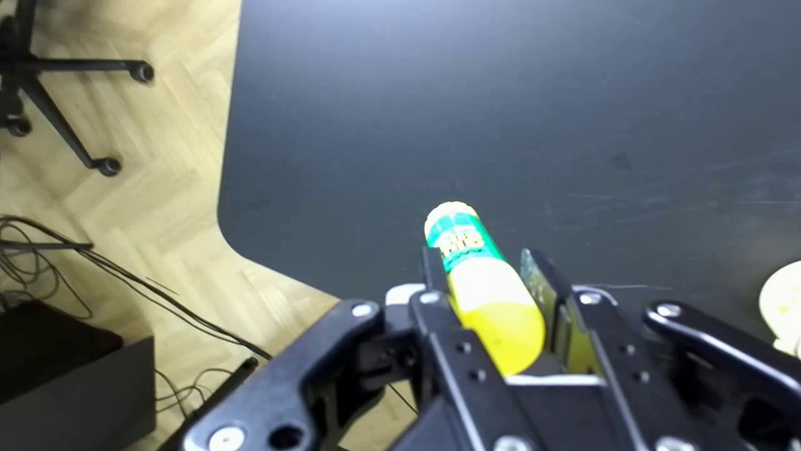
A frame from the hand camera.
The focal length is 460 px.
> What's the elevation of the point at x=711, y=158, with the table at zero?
0.000 m.
